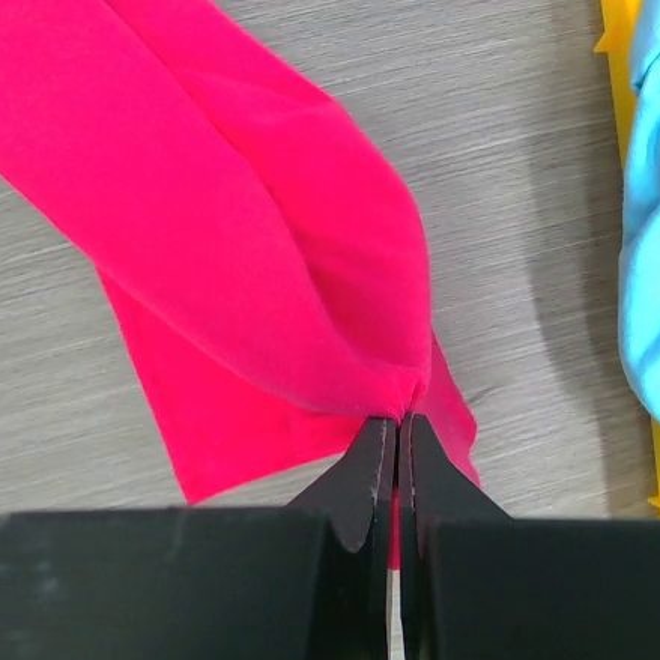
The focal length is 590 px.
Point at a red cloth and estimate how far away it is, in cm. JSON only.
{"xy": [251, 236], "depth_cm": 25.1}
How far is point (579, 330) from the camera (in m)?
0.327
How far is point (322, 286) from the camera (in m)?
0.258
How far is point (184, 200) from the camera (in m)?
0.256
